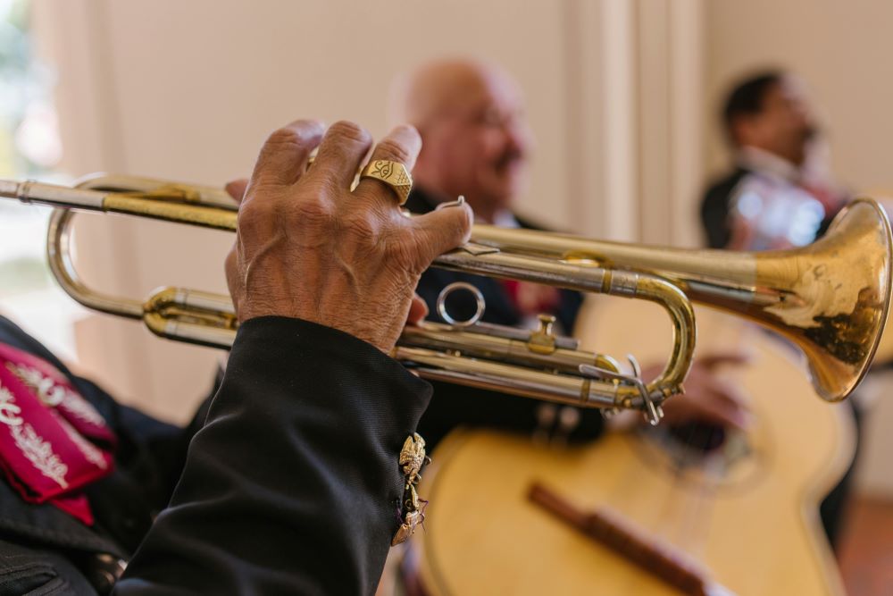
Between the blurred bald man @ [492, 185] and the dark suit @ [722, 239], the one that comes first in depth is the blurred bald man.
